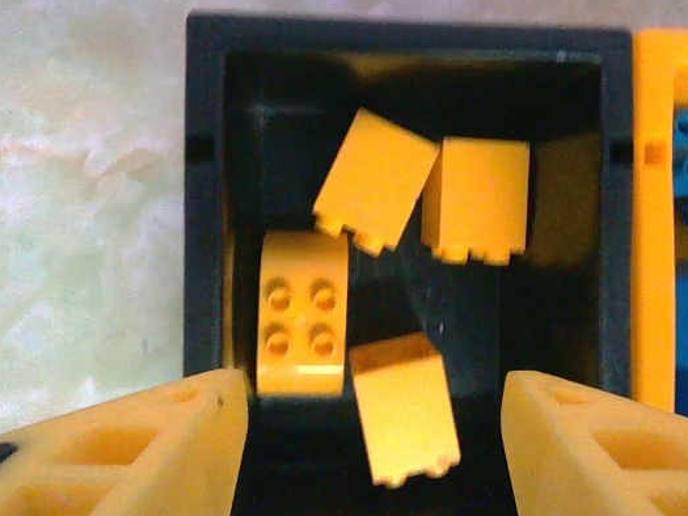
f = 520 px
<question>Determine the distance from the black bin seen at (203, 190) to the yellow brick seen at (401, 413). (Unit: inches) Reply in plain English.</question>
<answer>Straight-line distance, the black bin to the yellow brick: 4.1 inches.</answer>
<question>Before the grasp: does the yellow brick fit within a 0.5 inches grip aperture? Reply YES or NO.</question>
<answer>NO</answer>
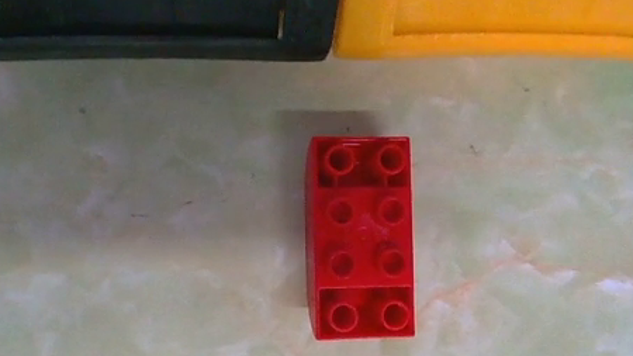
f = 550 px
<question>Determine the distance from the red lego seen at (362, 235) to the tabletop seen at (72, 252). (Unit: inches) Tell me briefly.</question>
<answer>Straight-line distance, the red lego to the tabletop: 3.8 inches.</answer>
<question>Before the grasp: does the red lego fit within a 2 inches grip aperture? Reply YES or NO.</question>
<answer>YES</answer>
